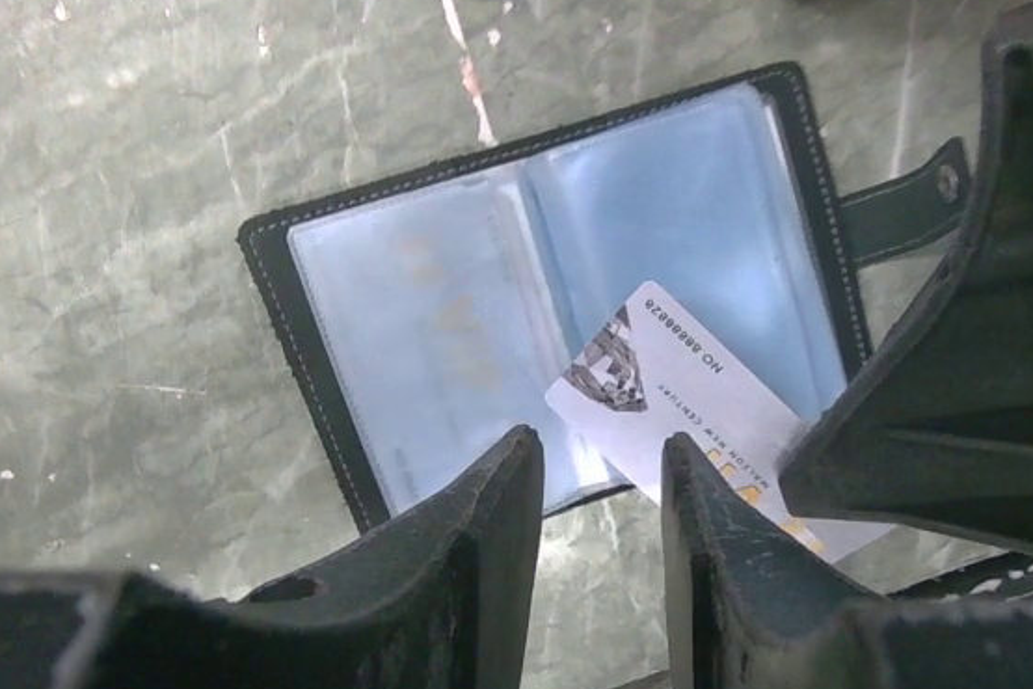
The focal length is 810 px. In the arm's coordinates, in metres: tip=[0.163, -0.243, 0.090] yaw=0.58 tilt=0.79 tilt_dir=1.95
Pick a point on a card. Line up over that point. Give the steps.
Card: at (656, 382)
Spot straight below the gripper: (561, 380)
Offset right in the picture ≈ 0.025 m
Offset up in the picture ≈ 0.000 m
Picture right, in the arm's axes = (cos(yaw), sin(yaw)) = (cos(0.58), sin(0.58)) = (0.836, 0.548)
Picture up, in the arm's axes = (-sin(yaw), cos(yaw)) = (-0.548, 0.836)
Move = offset right · picture right + offset up · picture up = 0.025 · (0.836, 0.548) + 0.000 · (-0.548, 0.836) = (0.021, 0.014) m
New position = tip + move = (0.163, -0.243) + (0.021, 0.014) = (0.184, -0.229) m
Distance to move = √(0.021² + 0.014²) = 0.025 m
Lined up to begin with (within 0.02 m)? 0.025 ≥ 0.02, so no
